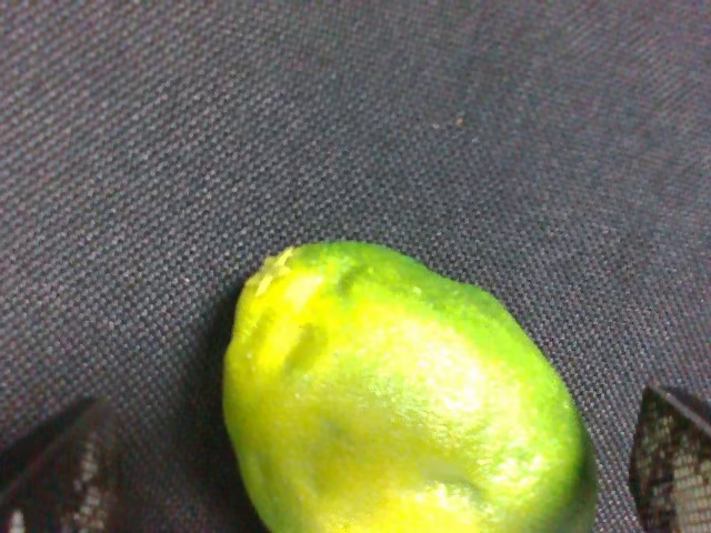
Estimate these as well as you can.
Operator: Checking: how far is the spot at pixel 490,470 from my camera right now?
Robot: From the lens, the spot at pixel 490,470 is about 10.9 cm away.
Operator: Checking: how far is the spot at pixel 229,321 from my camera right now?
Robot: From the lens, the spot at pixel 229,321 is about 15.6 cm away.
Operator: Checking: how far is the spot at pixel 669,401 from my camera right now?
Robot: From the lens, the spot at pixel 669,401 is about 10.4 cm away.
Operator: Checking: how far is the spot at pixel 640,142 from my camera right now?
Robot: From the lens, the spot at pixel 640,142 is about 17.1 cm away.
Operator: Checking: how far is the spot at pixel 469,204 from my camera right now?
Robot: From the lens, the spot at pixel 469,204 is about 16.4 cm away.
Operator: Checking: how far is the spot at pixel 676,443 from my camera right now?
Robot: From the lens, the spot at pixel 676,443 is about 10.1 cm away.
